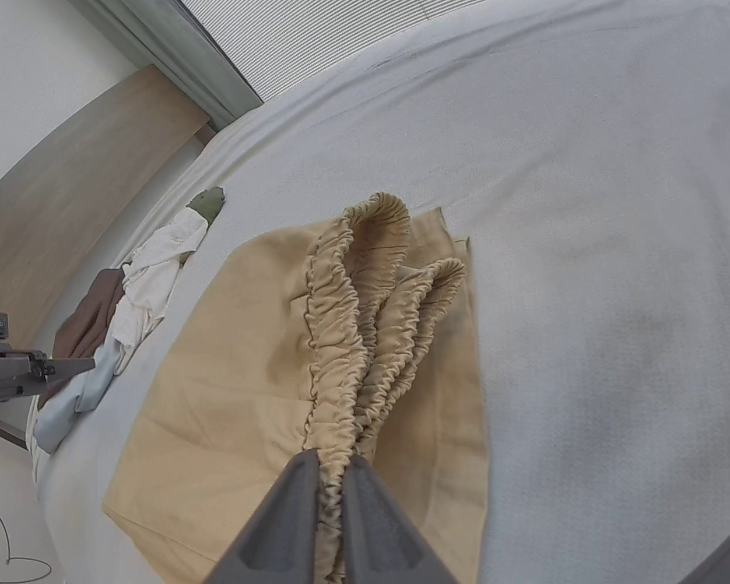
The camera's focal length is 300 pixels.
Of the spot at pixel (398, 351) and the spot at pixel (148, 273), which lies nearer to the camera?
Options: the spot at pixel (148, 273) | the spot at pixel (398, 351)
the spot at pixel (398, 351)
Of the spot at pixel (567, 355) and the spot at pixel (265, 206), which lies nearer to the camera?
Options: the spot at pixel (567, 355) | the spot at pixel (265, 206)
the spot at pixel (567, 355)
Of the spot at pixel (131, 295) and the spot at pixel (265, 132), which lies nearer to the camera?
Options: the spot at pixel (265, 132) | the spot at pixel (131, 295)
the spot at pixel (131, 295)
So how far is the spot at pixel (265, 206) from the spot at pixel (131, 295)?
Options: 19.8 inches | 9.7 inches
9.7 inches
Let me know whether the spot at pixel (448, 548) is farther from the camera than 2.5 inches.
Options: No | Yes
Yes
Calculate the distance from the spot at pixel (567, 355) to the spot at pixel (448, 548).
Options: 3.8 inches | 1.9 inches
3.8 inches
